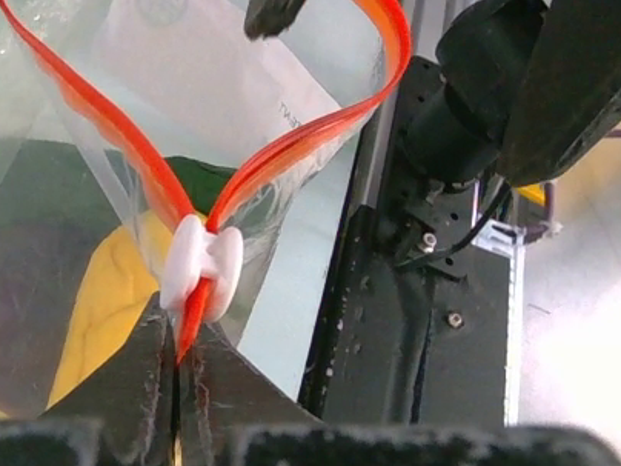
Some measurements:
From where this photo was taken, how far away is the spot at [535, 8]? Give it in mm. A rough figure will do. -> 410
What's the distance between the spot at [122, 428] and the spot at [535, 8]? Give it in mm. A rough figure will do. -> 398
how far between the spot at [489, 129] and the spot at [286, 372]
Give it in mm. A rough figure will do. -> 201
